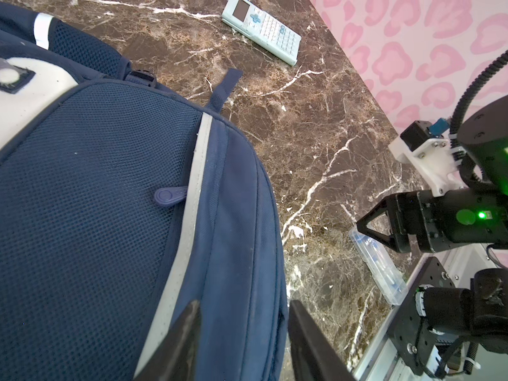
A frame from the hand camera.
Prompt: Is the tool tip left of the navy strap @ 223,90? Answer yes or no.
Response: no

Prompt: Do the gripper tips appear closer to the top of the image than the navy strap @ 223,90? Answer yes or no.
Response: No.

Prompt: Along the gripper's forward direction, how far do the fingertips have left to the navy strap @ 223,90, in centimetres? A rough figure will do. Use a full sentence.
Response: The along-axis distance from the fingertips to the navy strap @ 223,90 works out to 30 cm.

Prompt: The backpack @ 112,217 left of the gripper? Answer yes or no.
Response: yes

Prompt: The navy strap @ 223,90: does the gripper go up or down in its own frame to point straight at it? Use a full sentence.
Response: For pointing at the navy strap @ 223,90, the required vertical shift in the gripper's own frame is up.

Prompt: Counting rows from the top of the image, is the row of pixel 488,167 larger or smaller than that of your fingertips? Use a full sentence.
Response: The row number is smaller for pixel 488,167.

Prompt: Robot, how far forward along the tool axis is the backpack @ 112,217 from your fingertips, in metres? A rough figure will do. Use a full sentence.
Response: Moving straight along its axis, the tool tip reaches the level of the backpack @ 112,217 after 0.06 m.

